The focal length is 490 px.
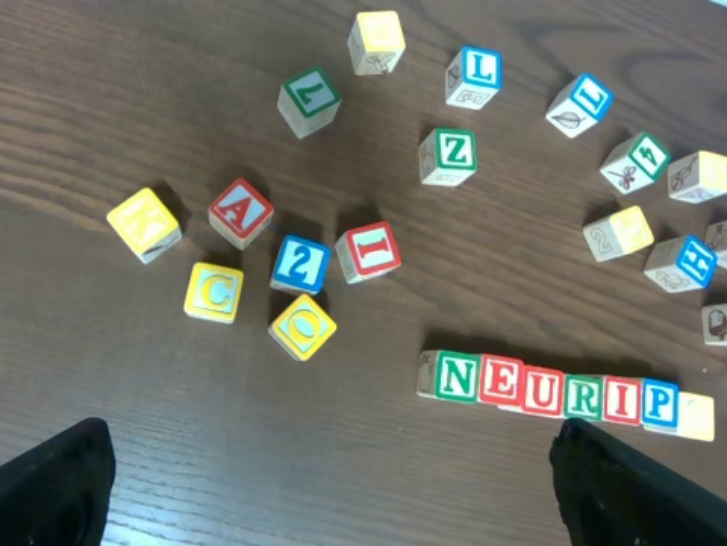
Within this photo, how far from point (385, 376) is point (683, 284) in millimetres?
243

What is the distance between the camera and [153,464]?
11.17 inches

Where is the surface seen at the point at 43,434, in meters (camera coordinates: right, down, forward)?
(-0.186, 0.094, 0.270)

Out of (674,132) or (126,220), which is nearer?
(126,220)

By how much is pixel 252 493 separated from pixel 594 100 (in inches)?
14.58

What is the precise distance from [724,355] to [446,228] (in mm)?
254

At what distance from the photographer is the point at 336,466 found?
313 mm

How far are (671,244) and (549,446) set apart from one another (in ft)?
0.599

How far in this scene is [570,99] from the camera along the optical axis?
0.379m

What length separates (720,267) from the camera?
0.427m

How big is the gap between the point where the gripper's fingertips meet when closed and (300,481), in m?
0.234

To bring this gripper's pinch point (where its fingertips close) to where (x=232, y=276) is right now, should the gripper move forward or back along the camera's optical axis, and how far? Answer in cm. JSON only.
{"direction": "forward", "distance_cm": 19.2}

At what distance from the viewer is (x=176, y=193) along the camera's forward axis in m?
0.316

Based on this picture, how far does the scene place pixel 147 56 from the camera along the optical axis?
32.7 cm

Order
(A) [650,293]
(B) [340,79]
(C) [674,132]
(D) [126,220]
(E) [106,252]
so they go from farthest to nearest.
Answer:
(C) [674,132] → (A) [650,293] → (B) [340,79] → (E) [106,252] → (D) [126,220]

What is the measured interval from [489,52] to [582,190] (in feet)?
0.431

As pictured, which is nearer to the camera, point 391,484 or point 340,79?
point 391,484

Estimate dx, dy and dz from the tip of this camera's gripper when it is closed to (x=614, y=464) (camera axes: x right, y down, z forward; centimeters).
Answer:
(4.7, -0.4, -1.6)

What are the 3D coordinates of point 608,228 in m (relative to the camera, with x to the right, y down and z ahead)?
(0.178, -0.033, 0.372)

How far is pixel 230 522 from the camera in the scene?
11.43 inches

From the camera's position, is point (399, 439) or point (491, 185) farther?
point (491, 185)

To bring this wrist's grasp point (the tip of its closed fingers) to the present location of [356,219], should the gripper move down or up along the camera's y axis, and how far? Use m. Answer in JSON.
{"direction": "up", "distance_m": 0.072}

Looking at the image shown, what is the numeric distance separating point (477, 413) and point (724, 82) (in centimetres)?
38.9

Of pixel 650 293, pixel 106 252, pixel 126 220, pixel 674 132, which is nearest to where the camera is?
pixel 126 220

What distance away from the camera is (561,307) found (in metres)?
0.379

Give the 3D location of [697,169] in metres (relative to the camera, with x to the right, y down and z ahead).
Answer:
(0.261, -0.081, 0.402)

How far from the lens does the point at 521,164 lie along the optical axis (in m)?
0.393
